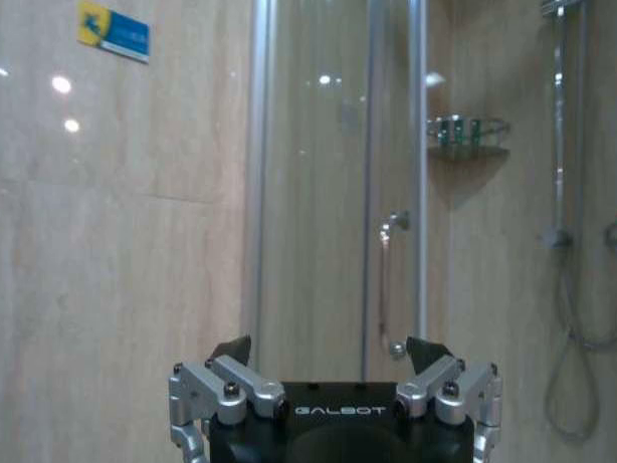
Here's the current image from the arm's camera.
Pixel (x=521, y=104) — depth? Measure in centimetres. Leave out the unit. 106.5
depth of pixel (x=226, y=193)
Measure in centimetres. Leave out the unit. 74.9
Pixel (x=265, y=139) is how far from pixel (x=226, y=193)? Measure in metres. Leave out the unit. 0.131
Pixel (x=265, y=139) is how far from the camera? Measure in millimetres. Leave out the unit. 765
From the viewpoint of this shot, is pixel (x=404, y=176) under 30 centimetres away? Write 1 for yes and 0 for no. 0
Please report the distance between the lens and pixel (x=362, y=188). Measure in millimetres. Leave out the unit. 490
